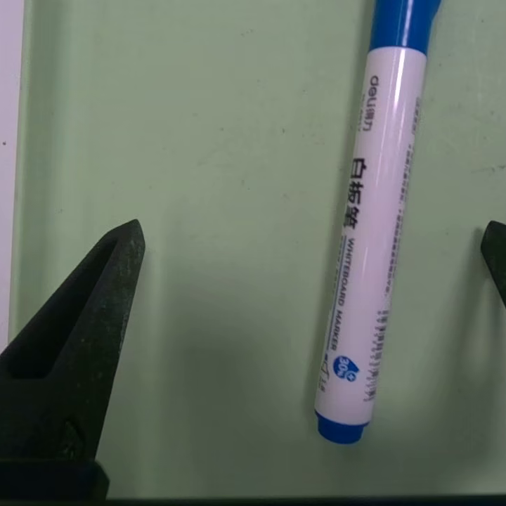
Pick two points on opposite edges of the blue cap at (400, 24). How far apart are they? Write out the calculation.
Physical span ≈ 1.4 cm
Edge pixels: (373, 22), (430, 27)
Apparent span = √((430 − 373)² + (27 − 22)²) = 57 px
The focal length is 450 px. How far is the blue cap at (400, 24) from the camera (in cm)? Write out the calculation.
Depth = focal length × physical span ÷ apparent span = 450 × 1.4 ÷ 57 = 11.1 cm
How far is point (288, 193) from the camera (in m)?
0.130
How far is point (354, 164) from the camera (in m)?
0.118
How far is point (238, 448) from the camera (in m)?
0.139
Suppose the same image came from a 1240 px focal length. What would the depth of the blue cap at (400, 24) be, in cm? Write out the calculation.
Depth = focal length × physical span ÷ apparent span = 1240 × 1.4 ÷ 57 = 30.5 cm
